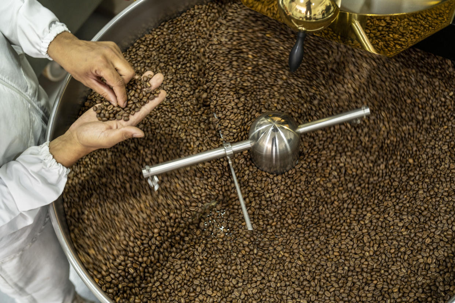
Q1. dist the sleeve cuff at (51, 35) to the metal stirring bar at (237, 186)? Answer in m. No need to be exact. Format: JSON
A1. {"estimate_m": 0.44}

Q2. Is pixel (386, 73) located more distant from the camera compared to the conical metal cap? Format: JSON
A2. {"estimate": true}

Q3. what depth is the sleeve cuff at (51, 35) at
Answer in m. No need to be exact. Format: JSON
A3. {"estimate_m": 0.97}

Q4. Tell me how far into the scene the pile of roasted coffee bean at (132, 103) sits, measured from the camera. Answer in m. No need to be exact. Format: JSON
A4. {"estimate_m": 0.94}

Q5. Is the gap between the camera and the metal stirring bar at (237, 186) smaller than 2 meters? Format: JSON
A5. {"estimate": true}

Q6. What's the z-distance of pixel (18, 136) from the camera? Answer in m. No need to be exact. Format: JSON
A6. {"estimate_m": 0.94}

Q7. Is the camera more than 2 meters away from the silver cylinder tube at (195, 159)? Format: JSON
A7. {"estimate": false}

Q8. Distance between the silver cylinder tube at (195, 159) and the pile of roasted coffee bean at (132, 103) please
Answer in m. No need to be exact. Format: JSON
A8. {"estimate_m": 0.16}

